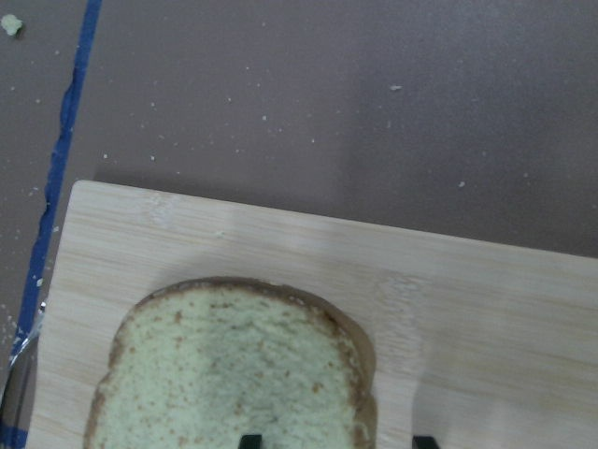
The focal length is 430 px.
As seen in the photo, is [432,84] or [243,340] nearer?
[243,340]

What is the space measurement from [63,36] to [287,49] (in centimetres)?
13.5

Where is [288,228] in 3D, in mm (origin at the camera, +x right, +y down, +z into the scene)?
(-5, 2, 181)

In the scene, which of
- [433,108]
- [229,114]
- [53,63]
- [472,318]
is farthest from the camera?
[53,63]

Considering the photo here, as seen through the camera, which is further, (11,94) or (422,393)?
(11,94)

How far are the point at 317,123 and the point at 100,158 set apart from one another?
11.7 centimetres

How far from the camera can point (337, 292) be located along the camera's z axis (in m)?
0.17

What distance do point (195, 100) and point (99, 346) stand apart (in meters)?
0.13

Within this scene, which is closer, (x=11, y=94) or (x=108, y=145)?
(x=108, y=145)

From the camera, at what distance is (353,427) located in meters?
0.15

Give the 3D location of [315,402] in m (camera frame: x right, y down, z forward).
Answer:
(0.005, 0.063, 0.152)

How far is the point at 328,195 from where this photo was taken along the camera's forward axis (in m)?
0.19

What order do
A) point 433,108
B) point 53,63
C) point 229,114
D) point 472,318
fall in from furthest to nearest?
point 53,63 → point 229,114 → point 433,108 → point 472,318

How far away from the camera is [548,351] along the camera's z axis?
0.15m

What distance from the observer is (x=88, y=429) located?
0.17m

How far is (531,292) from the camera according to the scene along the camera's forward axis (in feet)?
0.51

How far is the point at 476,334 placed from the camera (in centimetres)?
15.8

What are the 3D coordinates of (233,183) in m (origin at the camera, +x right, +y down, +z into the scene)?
(-0.032, -0.019, 0.206)

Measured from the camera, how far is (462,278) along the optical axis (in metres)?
0.16

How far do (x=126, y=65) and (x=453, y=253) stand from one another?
7.51 inches

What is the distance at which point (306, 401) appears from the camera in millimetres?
153

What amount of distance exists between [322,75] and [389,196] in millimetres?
66

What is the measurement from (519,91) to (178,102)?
157mm
